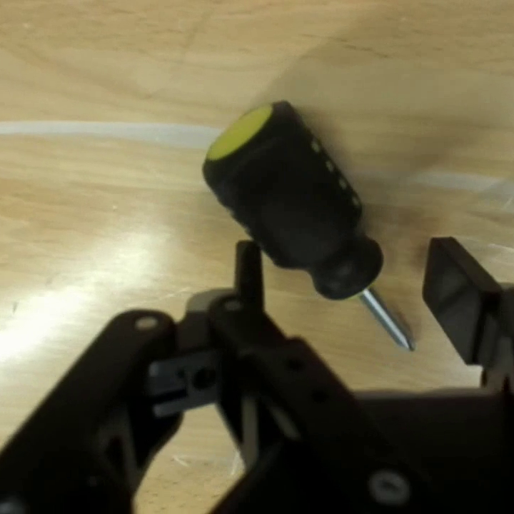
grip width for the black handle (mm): 33
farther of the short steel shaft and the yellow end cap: short steel shaft
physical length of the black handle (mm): 66
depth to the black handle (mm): 154
